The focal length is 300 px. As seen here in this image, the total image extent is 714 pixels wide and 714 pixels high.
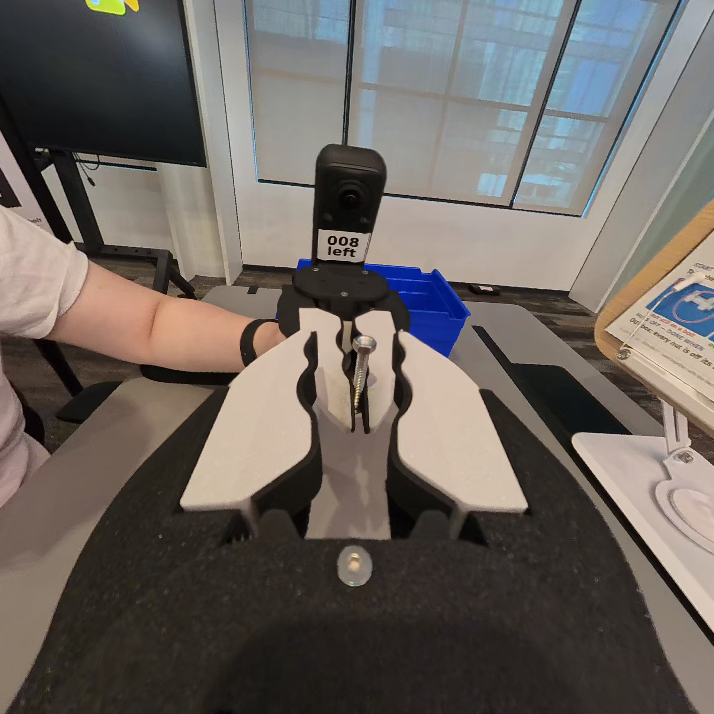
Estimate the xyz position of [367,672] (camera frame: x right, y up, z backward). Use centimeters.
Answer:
(0.1, -4.1, -3.8)

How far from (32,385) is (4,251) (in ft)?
5.326

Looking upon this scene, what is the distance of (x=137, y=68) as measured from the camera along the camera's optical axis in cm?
113.8

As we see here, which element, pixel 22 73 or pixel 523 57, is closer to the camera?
pixel 22 73

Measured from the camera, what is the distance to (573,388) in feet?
1.597

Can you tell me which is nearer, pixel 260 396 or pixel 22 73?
pixel 260 396

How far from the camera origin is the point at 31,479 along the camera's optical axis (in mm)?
282

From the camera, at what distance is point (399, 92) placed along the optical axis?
2.257 meters

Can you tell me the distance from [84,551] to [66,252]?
0.396 m

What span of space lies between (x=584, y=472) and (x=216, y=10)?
3.092 meters

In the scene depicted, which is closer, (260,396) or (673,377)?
(260,396)

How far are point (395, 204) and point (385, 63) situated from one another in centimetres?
91.9

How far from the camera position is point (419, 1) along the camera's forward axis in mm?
2004

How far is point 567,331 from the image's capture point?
7.956 ft

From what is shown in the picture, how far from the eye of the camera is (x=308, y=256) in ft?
9.248

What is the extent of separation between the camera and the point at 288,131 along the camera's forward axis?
2338mm

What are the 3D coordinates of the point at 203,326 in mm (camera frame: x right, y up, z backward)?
(-186, 37, -363)

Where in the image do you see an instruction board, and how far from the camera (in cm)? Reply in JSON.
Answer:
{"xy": [656, 309], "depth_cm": 30.1}

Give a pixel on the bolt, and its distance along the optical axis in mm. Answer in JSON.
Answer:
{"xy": [361, 370], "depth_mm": 146}
